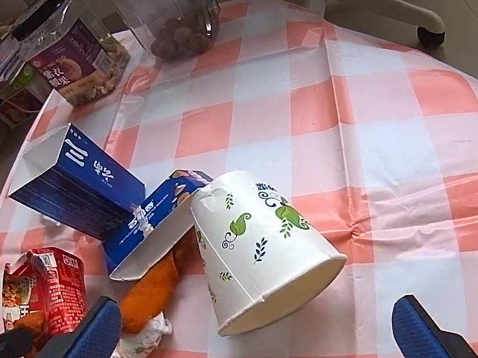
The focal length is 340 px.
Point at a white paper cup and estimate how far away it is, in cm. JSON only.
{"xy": [265, 261], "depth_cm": 16.6}
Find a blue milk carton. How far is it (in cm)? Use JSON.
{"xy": [67, 178], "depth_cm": 20.5}
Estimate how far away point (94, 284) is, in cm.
26.7
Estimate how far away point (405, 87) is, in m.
0.250
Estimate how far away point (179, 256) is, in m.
0.234
